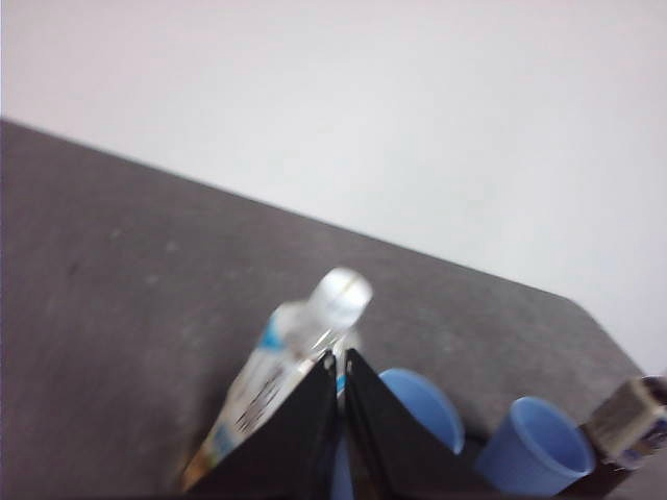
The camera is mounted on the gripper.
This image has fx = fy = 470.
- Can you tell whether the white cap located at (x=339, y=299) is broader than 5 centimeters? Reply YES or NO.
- NO
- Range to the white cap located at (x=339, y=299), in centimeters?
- 26.7 centimeters
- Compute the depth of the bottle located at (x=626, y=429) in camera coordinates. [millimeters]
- 479 millimeters
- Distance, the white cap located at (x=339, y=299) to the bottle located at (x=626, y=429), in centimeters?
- 38.9 centimeters
